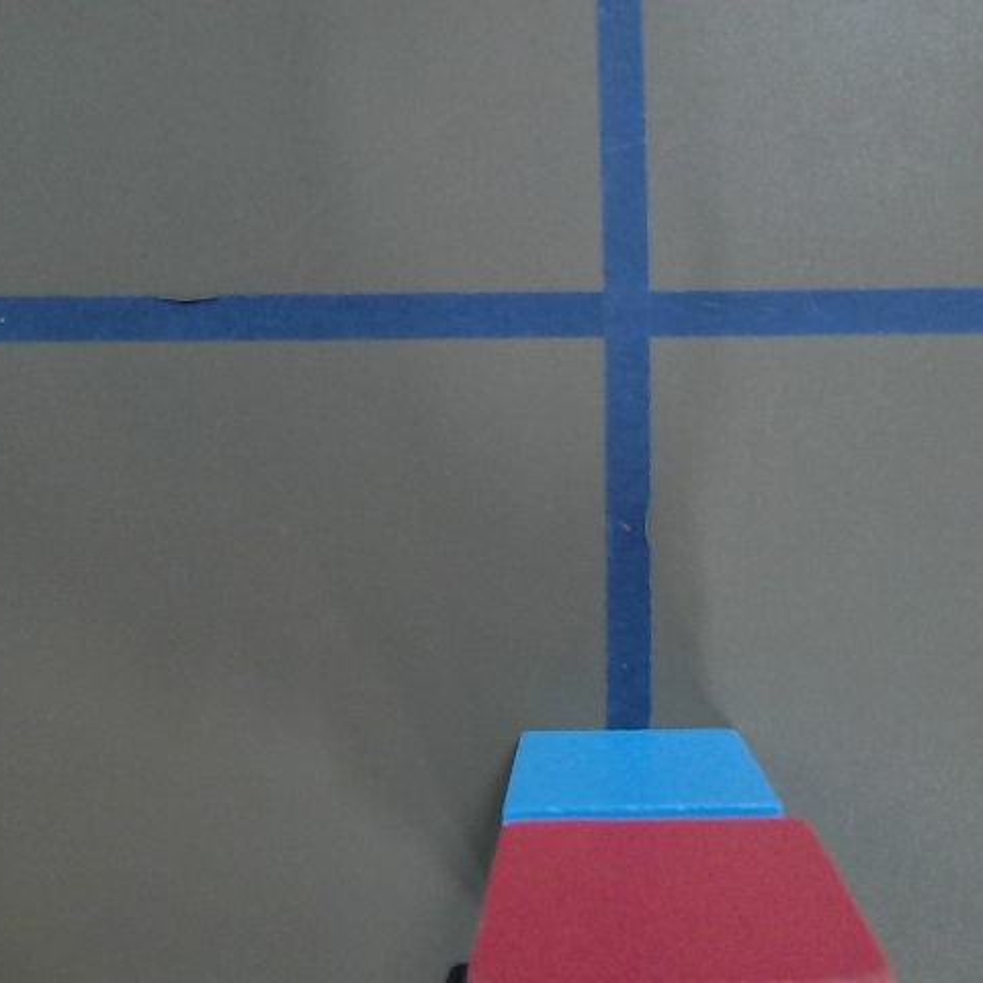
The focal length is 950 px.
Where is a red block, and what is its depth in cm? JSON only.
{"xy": [691, 900], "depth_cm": 13.4}
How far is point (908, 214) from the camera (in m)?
0.208
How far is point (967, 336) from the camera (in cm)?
20.9
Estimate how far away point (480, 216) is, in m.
0.208
